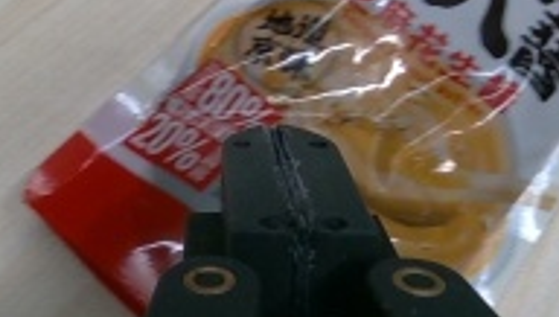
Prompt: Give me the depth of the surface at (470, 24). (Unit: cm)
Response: 14.8 centimetres

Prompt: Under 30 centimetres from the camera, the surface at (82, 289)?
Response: yes

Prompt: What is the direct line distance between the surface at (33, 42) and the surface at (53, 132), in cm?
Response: 2.5 centimetres

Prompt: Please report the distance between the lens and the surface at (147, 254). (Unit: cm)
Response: 13.2 centimetres

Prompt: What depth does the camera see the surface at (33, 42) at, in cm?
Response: 15.2 centimetres

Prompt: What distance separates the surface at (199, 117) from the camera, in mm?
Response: 139 millimetres

